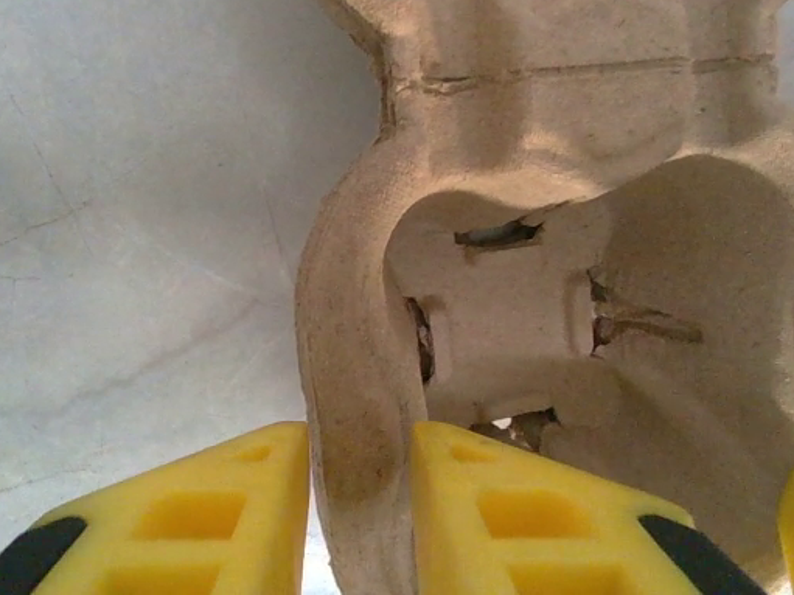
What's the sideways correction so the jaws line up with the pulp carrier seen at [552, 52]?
Right: 30 millimetres
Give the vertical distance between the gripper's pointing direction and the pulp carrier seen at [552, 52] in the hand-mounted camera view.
Up: 55 millimetres
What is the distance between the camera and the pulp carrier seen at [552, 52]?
94 millimetres
